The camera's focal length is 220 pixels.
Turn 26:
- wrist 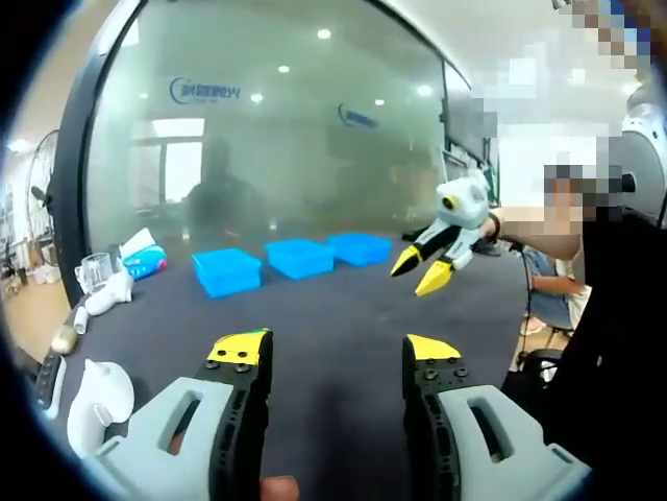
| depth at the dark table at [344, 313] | 33.4cm |
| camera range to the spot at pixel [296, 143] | 70.3cm |
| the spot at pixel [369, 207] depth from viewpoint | 97.6cm |
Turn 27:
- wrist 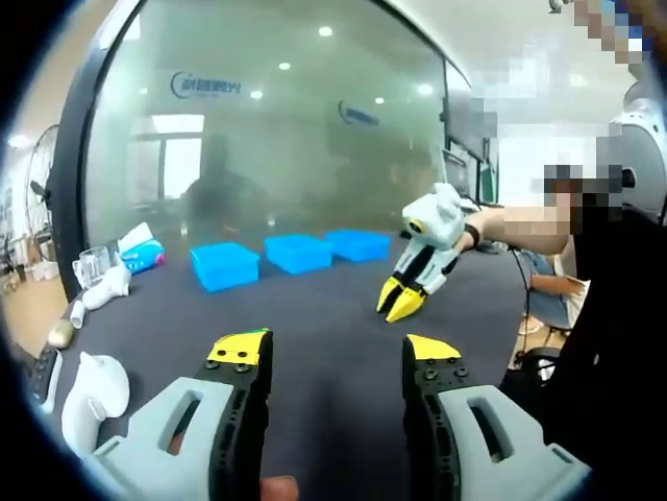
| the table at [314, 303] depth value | 34.5cm |
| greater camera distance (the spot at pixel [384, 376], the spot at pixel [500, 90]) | the spot at pixel [500, 90] |
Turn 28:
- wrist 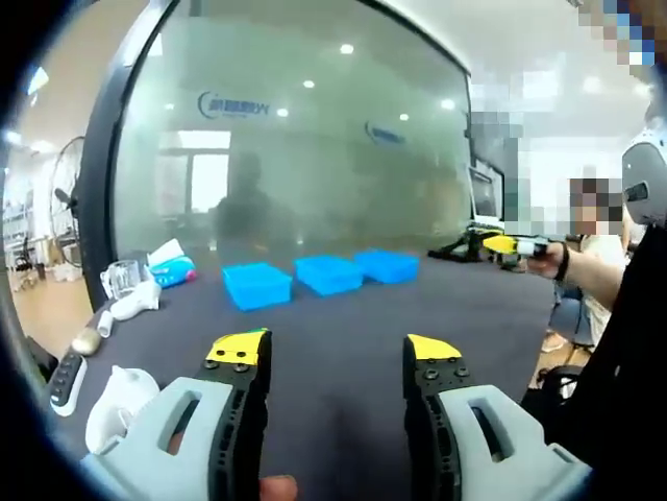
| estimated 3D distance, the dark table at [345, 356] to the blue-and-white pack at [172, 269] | 47.2cm |
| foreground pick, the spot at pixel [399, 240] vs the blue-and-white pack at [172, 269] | the blue-and-white pack at [172, 269] |
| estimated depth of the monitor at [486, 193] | 90.2cm |
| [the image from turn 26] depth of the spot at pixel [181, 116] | 44.2cm |
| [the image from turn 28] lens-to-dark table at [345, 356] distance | 26.4cm |
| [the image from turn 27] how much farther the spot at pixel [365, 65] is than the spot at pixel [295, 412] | 64.2cm |
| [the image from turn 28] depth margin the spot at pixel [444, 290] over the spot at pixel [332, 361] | 23.9cm |
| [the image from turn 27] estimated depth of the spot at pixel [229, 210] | 61.3cm |
